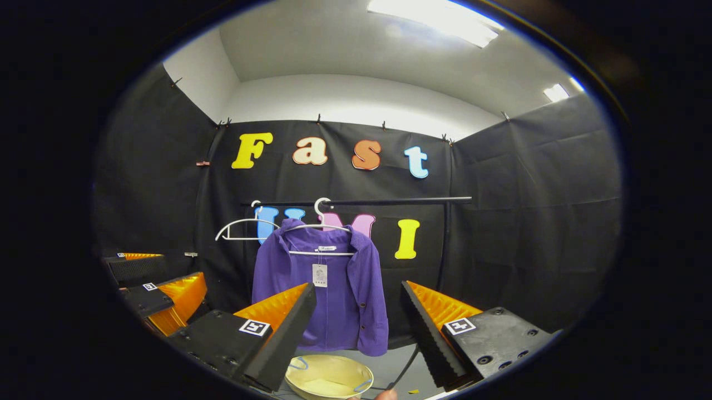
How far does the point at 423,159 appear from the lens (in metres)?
1.256

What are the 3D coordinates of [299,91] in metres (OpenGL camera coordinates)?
(-0.619, 1.361, -1.472)

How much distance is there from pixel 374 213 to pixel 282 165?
0.681 meters

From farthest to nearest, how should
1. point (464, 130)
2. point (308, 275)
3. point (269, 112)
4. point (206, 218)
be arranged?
point (464, 130)
point (269, 112)
point (206, 218)
point (308, 275)

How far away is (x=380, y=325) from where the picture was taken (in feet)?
1.608

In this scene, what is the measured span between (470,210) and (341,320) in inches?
42.94

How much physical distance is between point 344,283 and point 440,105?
2.439 m

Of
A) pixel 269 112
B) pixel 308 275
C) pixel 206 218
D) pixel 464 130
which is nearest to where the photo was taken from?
pixel 308 275

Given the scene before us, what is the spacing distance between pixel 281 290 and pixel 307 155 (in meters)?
0.943

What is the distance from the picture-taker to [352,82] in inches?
64.69

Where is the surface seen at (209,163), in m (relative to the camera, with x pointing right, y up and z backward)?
(-1.055, 0.332, -0.917)

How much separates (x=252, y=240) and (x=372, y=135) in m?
1.160

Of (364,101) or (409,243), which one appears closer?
(409,243)

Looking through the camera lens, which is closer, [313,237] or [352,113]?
[313,237]

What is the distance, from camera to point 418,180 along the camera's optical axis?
47.69 inches

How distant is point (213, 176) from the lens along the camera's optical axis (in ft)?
3.045

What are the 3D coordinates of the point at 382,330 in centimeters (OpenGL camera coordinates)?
(9.1, -51.4, -48.4)

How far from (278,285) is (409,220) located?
92.8 cm

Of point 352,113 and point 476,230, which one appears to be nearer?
point 476,230

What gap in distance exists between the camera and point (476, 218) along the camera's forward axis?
1010 mm

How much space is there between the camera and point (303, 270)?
508 millimetres

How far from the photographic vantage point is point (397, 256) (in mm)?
1092

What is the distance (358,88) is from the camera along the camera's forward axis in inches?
64.21
